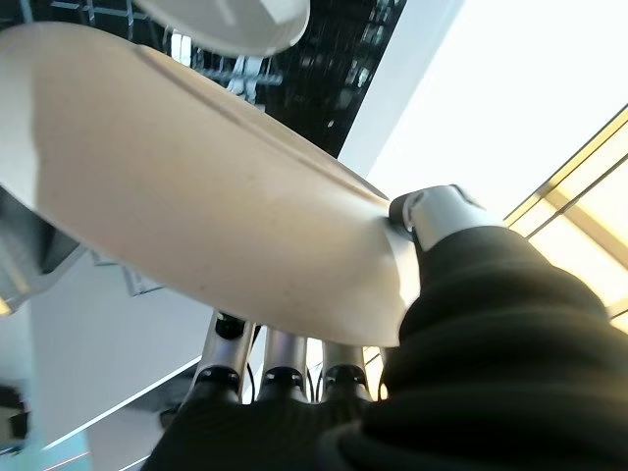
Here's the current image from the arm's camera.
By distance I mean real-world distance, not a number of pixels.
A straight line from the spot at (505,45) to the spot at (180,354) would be 63 cm long.
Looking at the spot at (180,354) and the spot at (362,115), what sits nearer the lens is the spot at (362,115).
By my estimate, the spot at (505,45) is 23 cm from the camera.
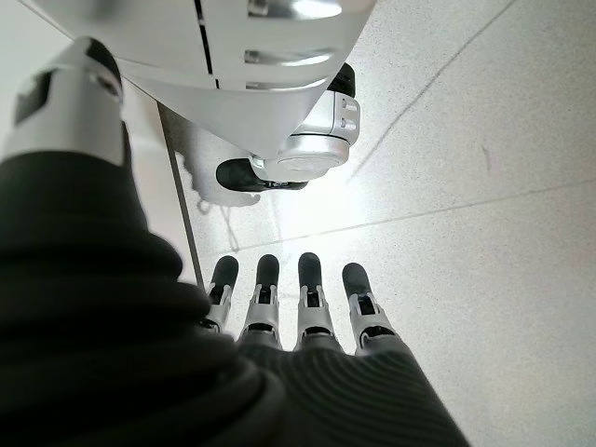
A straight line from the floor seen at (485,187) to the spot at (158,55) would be 62 cm long.
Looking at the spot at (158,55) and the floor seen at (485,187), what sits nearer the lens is the spot at (158,55).
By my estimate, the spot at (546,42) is 50 cm from the camera.
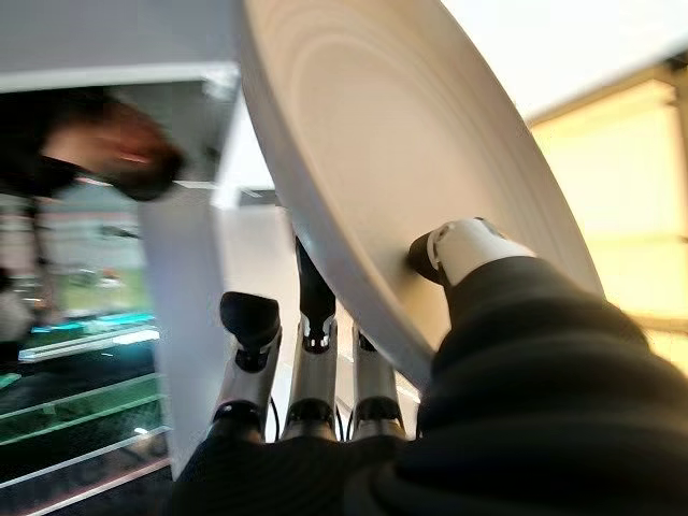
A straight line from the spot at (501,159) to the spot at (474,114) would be 3 cm long.
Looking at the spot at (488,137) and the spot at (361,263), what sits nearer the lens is the spot at (361,263).
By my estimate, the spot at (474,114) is 19 cm from the camera.
